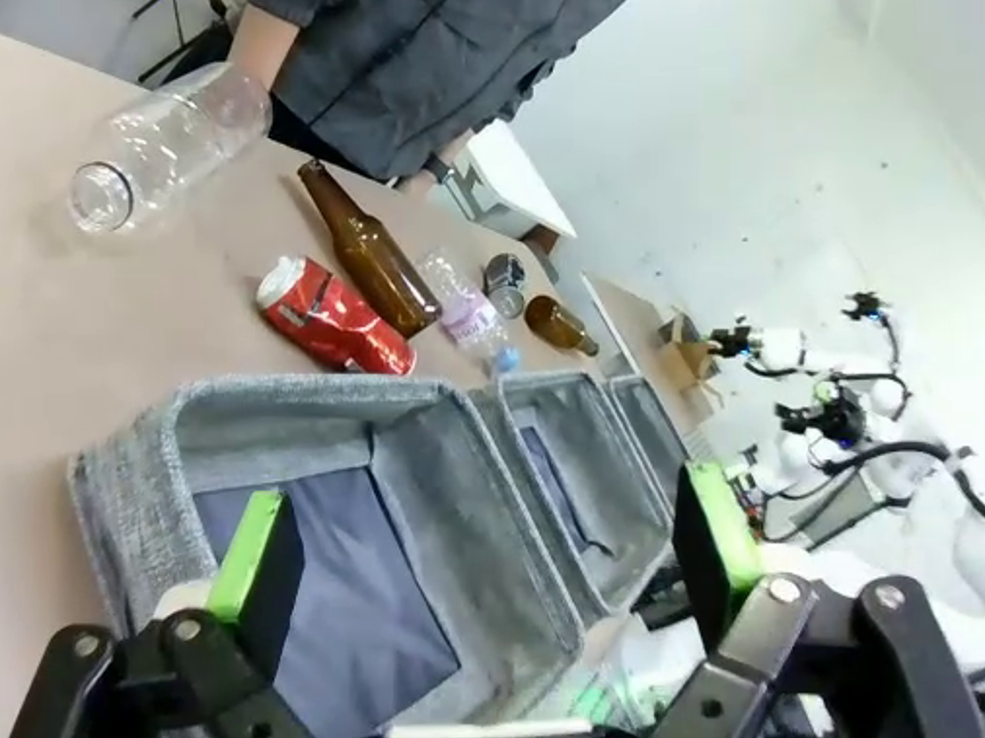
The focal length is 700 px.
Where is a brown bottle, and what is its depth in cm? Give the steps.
Location: (384, 277)
Opposite edges: (304, 167), (423, 328)
Size in pixels = sqrt((423 - 304)**2 + (328 - 167)**2) = 200 px
Physical size ~ 19.4 cm
Depth = focal length * physical size / size in pixels = 700 * 19.4 / 200 = 67.9 cm
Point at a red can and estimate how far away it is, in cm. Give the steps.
Location: (306, 302)
Opposite edges: (314, 355), (359, 296)
Size in pixels = sqrt((359 - 314)**2 + (355 - 296)**2) = 74 px
Physical size ~ 5.6 cm
Depth = focal length * physical size / size in pixels = 700 * 5.6 / 74 = 53.0 cm
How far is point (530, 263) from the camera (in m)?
1.227
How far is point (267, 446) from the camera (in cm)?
41.5
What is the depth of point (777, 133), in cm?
379.1
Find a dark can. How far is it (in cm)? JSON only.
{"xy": [507, 273], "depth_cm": 93.7}
